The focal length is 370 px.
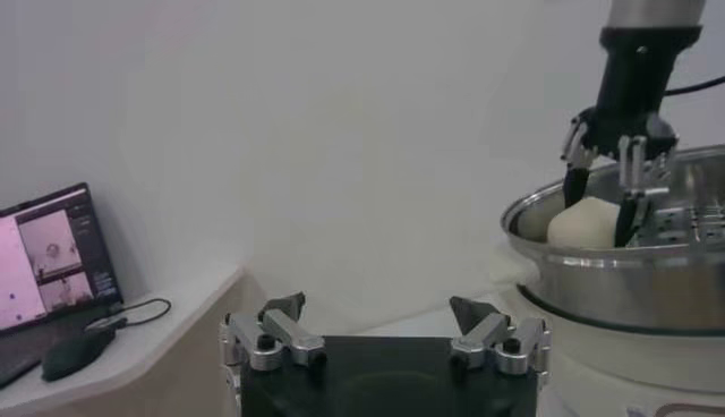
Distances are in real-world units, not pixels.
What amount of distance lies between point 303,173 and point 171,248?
0.32m

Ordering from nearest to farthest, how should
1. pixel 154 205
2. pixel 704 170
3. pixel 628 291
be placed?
1. pixel 628 291
2. pixel 704 170
3. pixel 154 205

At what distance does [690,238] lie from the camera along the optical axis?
15.95 inches

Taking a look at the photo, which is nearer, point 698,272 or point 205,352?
point 698,272

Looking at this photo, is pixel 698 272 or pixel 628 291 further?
pixel 628 291

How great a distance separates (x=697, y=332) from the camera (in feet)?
0.87

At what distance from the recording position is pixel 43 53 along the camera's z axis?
71.2 centimetres

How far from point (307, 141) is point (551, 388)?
53.9cm

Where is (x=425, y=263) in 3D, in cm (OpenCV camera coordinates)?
(11.7, 10.3, 71.8)

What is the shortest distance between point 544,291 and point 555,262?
43mm

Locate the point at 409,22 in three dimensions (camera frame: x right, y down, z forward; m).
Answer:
(0.077, -0.321, 0.635)

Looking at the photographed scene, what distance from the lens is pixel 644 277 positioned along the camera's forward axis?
272 mm

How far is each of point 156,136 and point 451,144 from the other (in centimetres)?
56.4

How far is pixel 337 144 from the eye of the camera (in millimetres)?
690

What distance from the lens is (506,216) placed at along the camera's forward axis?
0.45 meters

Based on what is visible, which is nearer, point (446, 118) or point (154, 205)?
point (446, 118)

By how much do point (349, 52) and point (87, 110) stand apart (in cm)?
52.9

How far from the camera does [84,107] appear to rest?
2.376ft

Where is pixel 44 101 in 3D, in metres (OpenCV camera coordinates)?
(-0.632, -0.214, 0.730)

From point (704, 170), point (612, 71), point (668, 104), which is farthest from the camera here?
point (668, 104)

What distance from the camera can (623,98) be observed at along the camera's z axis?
1.029 feet

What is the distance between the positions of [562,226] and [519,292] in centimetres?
8.6

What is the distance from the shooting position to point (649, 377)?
0.996ft
